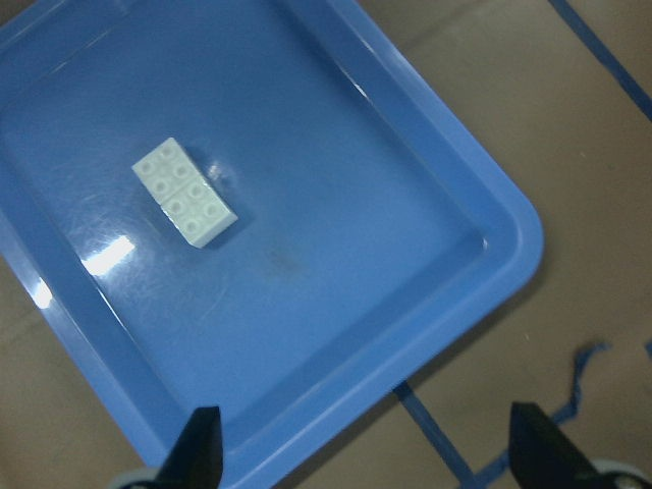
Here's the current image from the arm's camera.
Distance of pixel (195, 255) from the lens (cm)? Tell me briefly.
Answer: Seen from the camera, pixel (195, 255) lies at a depth of 31.2 centimeters.
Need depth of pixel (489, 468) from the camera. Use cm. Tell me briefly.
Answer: Pixel (489, 468) lies at roughly 28.5 centimeters from the camera.
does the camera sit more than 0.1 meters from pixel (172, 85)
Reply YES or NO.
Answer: YES
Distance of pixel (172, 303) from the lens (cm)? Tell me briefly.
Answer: Seen from the camera, pixel (172, 303) lies at a depth of 30.8 centimeters.
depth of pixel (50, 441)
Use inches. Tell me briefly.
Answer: The distance between the lens and pixel (50, 441) is 11.9 inches.
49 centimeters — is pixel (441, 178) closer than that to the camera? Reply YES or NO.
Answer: YES
